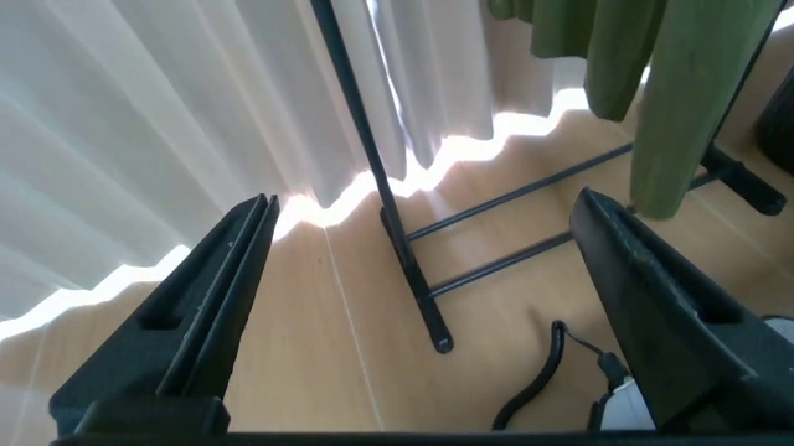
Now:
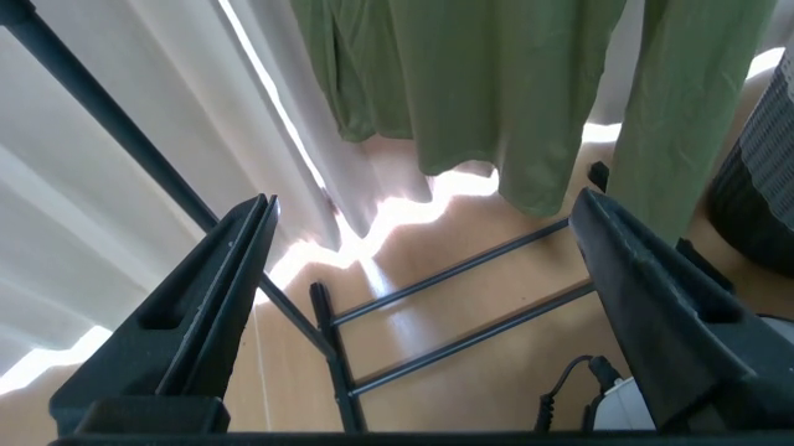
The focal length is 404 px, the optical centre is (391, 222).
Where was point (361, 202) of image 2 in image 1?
[429, 132]
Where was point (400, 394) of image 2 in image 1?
[473, 297]
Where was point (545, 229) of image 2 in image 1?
[599, 157]
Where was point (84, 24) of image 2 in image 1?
out of view
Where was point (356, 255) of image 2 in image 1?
[419, 185]
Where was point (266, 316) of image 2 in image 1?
[338, 236]
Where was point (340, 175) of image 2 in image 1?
[417, 99]
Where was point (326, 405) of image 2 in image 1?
[405, 309]
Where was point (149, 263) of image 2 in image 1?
[239, 175]
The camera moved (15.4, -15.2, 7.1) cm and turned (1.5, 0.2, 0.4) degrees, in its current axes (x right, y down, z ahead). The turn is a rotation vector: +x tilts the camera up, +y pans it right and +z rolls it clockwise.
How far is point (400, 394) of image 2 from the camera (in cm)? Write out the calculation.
Same point in image 1: (473, 297)
Lens distortion: small
Corrected for the turn = (473, 297) rotated by (-1.5, -0.2, -0.4) degrees = (473, 307)
Shift in y = 307 - 394 = -87 px
Pixels from centre = 307 - 222 = 85 px
Depth = (focal length * move down - pixels from centre * move ahead) / shift = (404 * (-15.2) - 85 * 7.1) / (-87) = (-6140.8 - 603.5) / (-87) = -6744.3 / (-87) = 77.5 cm
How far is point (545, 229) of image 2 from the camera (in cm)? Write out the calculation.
Same point in image 1: (599, 157)
Lens distortion: small
Corrected for the turn = (599, 157) rotated by (-1.5, -0.2, -0.4) degrees = (596, 166)
Shift in y = 166 - 229 = -63 px
Pixels from centre = 166 - 222 = -56 px
Depth = (focal length * move down - pixels from centre * move ahead) / shift = (404 * (-15.2) - (-56) * 7.1) / (-63) = (-6140.8 - (-397.6)) / (-63) = -5743.2 / (-63) = 91.2 cm
